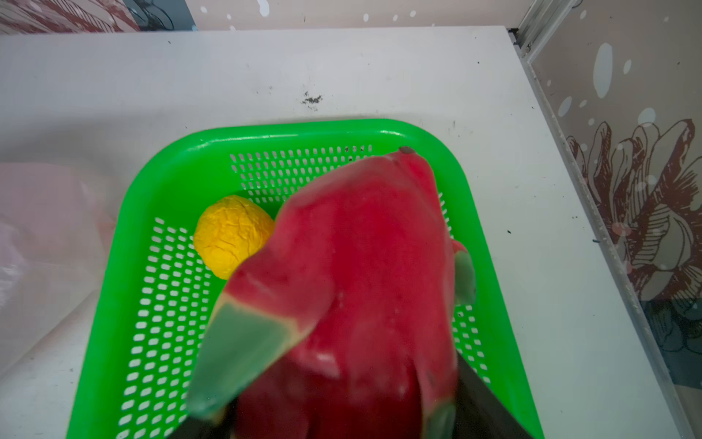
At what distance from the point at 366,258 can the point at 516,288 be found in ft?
0.916

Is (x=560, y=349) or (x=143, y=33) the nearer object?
(x=560, y=349)

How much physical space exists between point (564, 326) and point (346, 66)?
1.364ft

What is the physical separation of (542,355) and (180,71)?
56.3cm

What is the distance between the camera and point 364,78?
36.9 centimetres

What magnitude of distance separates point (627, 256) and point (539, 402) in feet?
0.777

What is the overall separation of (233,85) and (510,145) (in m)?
0.398

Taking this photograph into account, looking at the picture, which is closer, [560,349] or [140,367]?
[140,367]

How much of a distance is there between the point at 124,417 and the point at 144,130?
1.009 feet

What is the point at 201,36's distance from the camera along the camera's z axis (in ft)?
1.262

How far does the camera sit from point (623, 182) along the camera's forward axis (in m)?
0.320

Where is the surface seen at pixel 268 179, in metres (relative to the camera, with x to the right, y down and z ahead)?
(-0.081, -0.034, 0.242)

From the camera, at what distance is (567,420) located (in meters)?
0.230

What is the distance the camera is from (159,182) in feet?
0.639

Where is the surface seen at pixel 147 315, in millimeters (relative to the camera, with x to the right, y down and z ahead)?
(-146, 67, 176)

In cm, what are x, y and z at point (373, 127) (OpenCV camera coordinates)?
(2.1, -7.2, 21.6)

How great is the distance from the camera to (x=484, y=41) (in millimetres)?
407

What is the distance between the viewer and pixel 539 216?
30.2 centimetres

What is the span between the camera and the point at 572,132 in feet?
1.273

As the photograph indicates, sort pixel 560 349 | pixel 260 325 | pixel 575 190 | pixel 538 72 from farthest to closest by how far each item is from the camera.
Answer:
pixel 538 72 > pixel 575 190 > pixel 560 349 > pixel 260 325

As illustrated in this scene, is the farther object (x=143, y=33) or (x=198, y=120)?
(x=143, y=33)

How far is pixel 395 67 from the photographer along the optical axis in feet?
1.246

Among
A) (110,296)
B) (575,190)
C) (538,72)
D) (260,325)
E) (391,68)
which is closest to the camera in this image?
(260,325)
